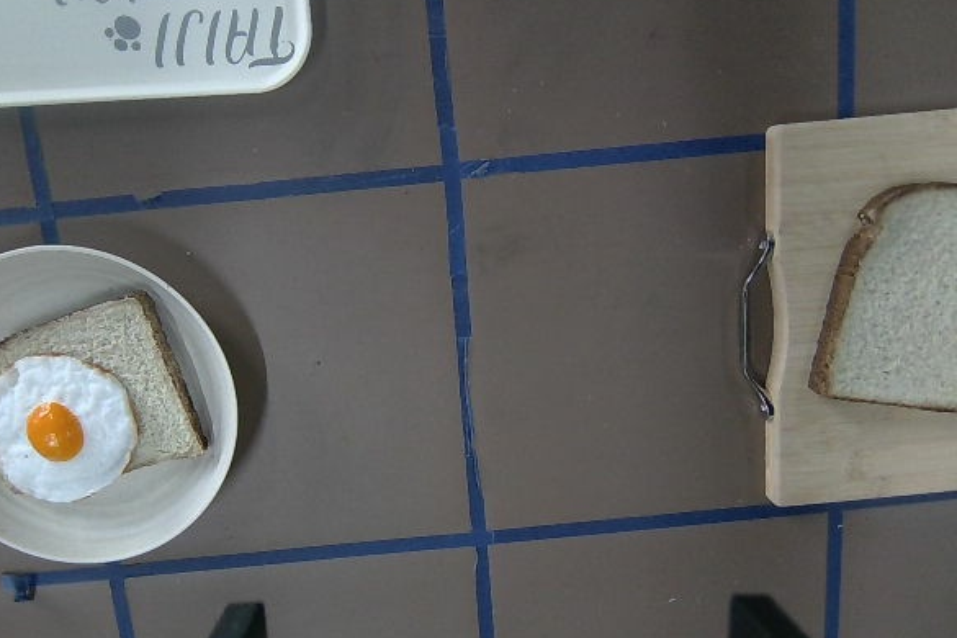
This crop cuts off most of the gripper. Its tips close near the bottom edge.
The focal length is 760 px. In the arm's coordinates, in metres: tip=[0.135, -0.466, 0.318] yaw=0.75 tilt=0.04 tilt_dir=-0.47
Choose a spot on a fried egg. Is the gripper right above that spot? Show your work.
Fried egg: at (61, 422)
Spot straight below the gripper: (450, 358)
Gap right in the image ≈ -0.233 m
Gap up in the image ≈ -0.027 m
Image right, in the arm's axes = (cos(yaw), sin(yaw)) = (cos(0.75), sin(0.75)) = (0.732, 0.682)
Image up, in the arm's axes = (-sin(yaw), cos(yaw)) = (-0.682, 0.732)
Move = gap right * image right + gap up * image up = -0.233 * (0.732, 0.682) + (-0.027) * (-0.682, 0.732) = (-0.152, -0.179) m
Goal = tip + move = (0.135, -0.466) + (-0.152, -0.179) = (-0.017, -0.645) m
Distance to move = sqrt((-0.152)^2 + (-0.179)^2) = 0.235 m
Lined up (within 0.02 m)? 0.235 >= 0.02, so no
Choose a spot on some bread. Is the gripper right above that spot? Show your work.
Bread: at (885, 350)
Spot straight below the gripper: (450, 358)
Gap right in the image ≈ 0.260 m
Gap up in the image ≈ 0.002 m
Image right, in the arm's axes = (cos(yaw), sin(yaw)) = (cos(0.75), sin(0.75)) = (0.732, 0.682)
Image up, in the arm's axes = (-sin(yaw), cos(yaw)) = (-0.682, 0.732)
Move = gap right * image right + gap up * image up = 0.260 * (0.732, 0.682) + 0.002 * (-0.682, 0.732) = (0.189, 0.179) m
Goal = tip + move = (0.135, -0.466) + (0.189, 0.179) = (0.324, -0.287) m
Distance to move = sqrt(0.189^2 + 0.179^2) = 0.260 m
Lined up (within 0.02 m)? 0.260 >= 0.02, so no
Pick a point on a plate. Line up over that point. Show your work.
Plate: at (20, 288)
Spot straight below the gripper: (450, 358)
Gap right in the image ≈ -0.254 m
Gap up in the image ≈ 0.053 m
Image right, in the arm's axes = (cos(yaw), sin(yaw)) = (cos(0.75), sin(0.75)) = (0.732, 0.682)
Image up, in the arm's axes = (-sin(yaw), cos(yaw)) = (-0.682, 0.732)
Move = gap right * image right + gap up * image up = -0.254 * (0.732, 0.682) + 0.053 * (-0.682, 0.732) = (-0.222, -0.134) m
Goal = tip + move = (0.135, -0.466) + (-0.222, -0.134) = (-0.087, -0.600) m
Distance to move = sqrt((-0.222)^2 + (-0.134)^2) = 0.259 m
Lined up before moving (within 0.02 m)? 0.259 >= 0.02, so no
